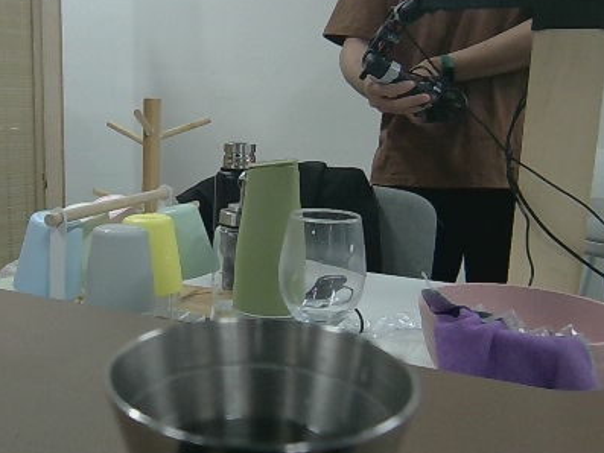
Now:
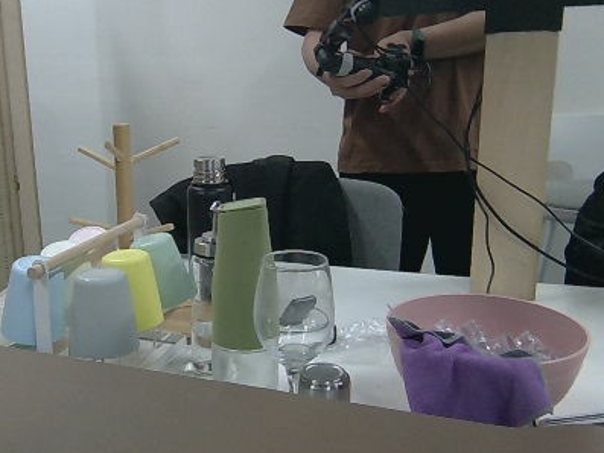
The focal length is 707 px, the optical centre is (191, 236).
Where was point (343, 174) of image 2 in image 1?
[376, 184]
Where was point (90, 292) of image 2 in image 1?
[108, 244]
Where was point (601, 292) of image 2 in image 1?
out of view
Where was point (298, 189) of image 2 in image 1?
[330, 192]
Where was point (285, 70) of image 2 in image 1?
[321, 89]
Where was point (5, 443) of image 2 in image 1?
[6, 368]
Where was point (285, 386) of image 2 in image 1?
hidden
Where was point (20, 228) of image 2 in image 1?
hidden
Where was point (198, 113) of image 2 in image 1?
[230, 130]
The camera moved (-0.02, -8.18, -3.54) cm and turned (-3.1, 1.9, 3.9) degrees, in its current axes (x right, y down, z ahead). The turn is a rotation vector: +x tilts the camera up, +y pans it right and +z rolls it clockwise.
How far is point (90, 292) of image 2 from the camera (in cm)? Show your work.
Same point in image 1: (108, 244)
Lens distortion: small
Without the rotation = (108, 244) rotated by (3.1, -1.9, -3.9) degrees = (84, 212)
Disparity in y = 212 - 292 = -80 px
Pixels from centre = 212 - 236 = -24 px
Depth = (focal length * move down - pixels from centre * move ahead) / disparity = (707 * (-8.18) - (-24) * (-3.54)) / (-80) = (-5783.26 - 84.96) / (-80) = -5868.22 / (-80) = 73.4 cm
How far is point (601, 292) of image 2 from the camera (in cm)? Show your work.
Same point in image 1: out of view, so can't triangulate
Estimated depth ≈ 109.0 cm
